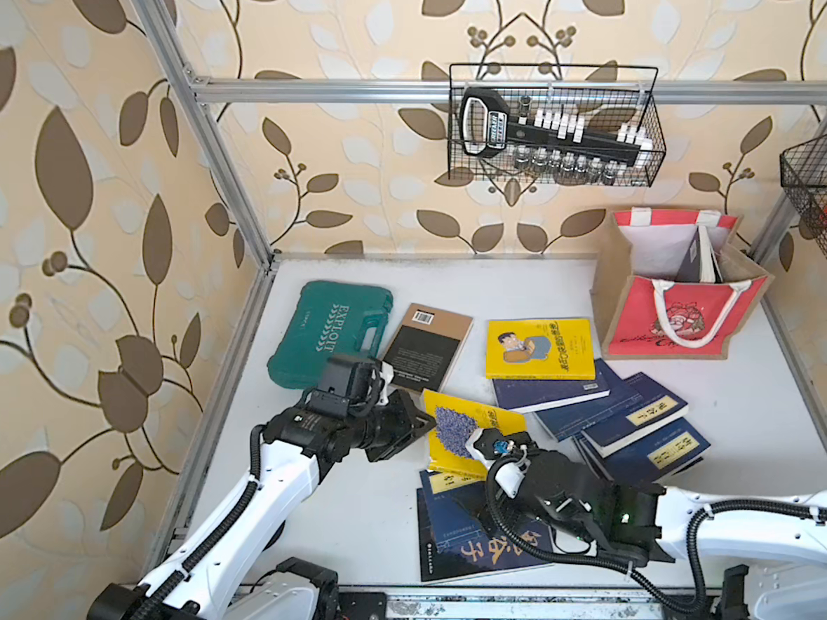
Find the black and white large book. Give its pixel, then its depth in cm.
(703, 264), 92.3 cm
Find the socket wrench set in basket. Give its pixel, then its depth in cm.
(544, 146), 87.7 cm
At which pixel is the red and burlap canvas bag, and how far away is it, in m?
(675, 283), 0.862 m
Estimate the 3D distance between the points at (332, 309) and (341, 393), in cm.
46.3
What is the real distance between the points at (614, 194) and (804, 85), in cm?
38.3
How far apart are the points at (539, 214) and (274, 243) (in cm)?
63.3
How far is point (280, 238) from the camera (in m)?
1.229
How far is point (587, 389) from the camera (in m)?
0.953
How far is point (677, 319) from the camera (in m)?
0.966
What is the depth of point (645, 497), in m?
0.582
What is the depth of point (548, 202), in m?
1.132
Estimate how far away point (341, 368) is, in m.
0.629
